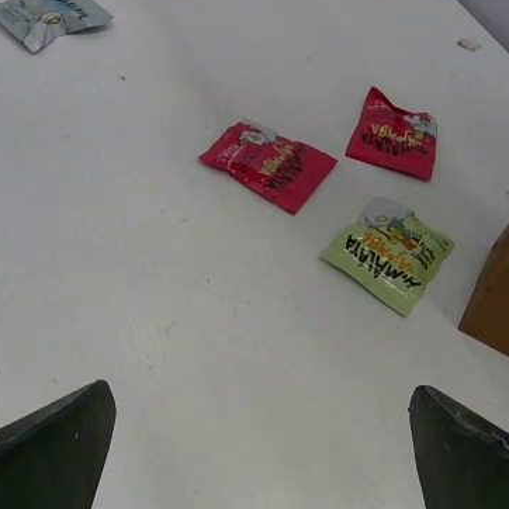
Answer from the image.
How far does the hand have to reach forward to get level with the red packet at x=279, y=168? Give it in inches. 14.4 in
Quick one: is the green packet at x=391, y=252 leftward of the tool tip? no
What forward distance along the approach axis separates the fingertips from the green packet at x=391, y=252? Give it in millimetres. 280 mm
